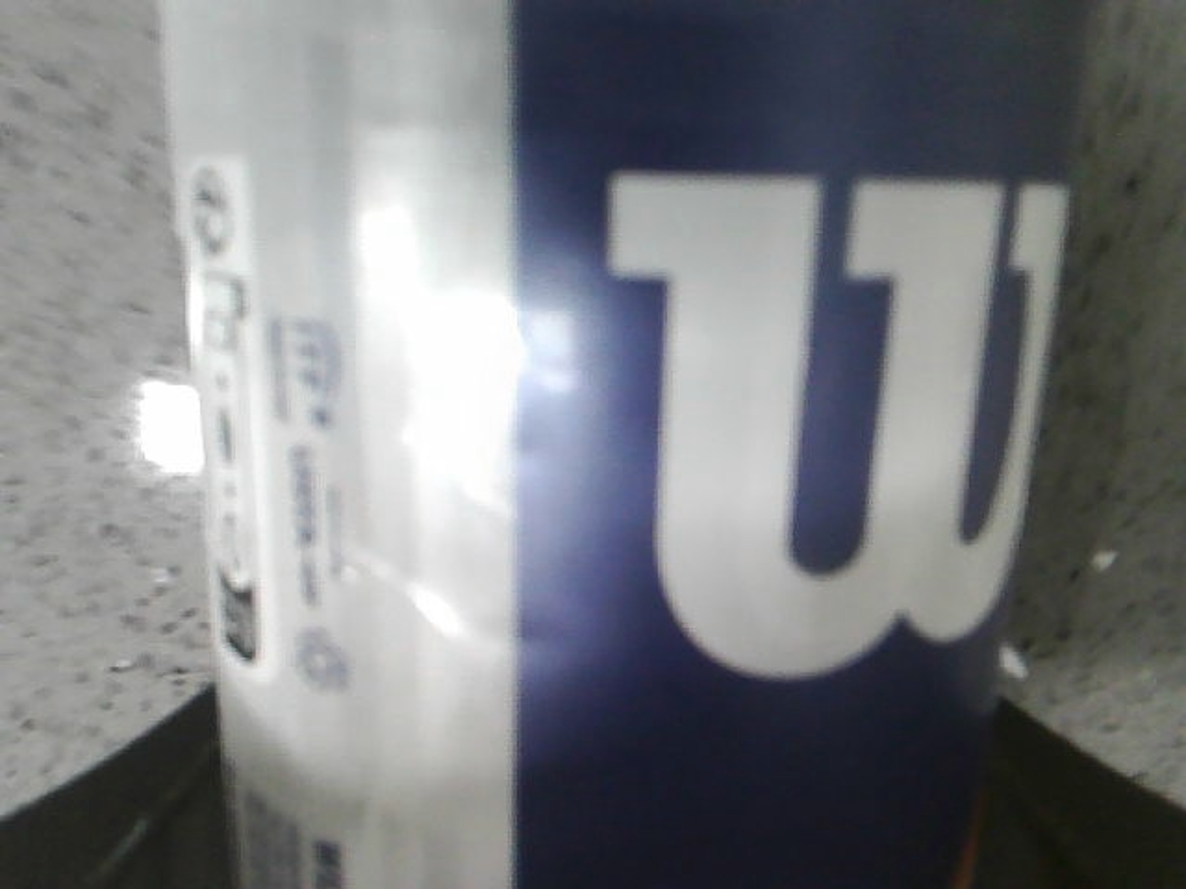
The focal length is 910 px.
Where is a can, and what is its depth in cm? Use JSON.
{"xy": [619, 323], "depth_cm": 5.0}
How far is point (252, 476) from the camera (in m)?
0.06
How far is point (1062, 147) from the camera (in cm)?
6.1
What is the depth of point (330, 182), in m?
0.05
